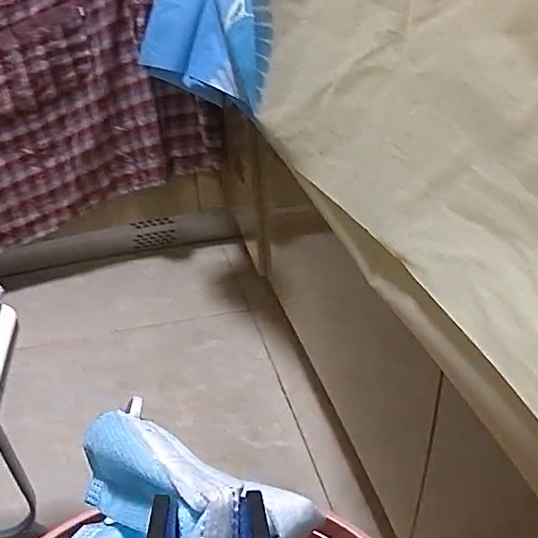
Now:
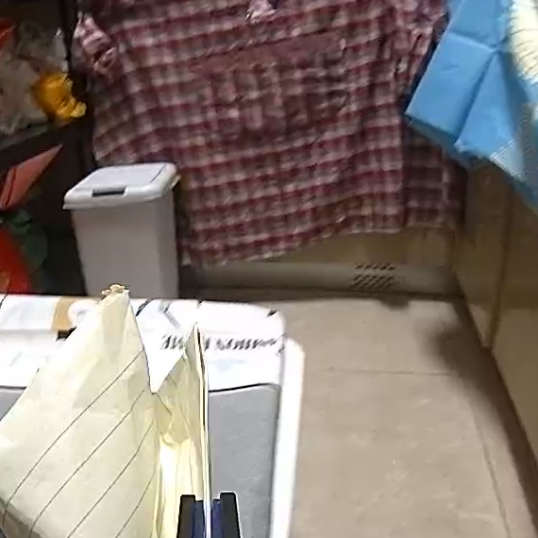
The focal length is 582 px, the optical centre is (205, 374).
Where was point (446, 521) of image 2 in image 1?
[242, 455]
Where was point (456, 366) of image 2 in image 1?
[243, 303]
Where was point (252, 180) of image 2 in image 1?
[12, 163]
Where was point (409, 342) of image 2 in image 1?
[193, 289]
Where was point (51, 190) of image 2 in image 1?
out of view
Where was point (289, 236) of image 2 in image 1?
[58, 210]
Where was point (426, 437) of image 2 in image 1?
[214, 377]
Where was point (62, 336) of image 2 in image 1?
out of view
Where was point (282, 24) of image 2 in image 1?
[20, 4]
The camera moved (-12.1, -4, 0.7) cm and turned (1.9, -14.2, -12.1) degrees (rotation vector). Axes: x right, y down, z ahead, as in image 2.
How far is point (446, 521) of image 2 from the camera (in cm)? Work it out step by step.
Same point in image 1: (242, 455)
Lens distortion: too large to triangulate
Estimated depth ≈ 73.6 cm
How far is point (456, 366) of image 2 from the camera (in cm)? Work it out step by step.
Same point in image 1: (243, 303)
Lens distortion: too large to triangulate
Estimated depth ≈ 105.8 cm
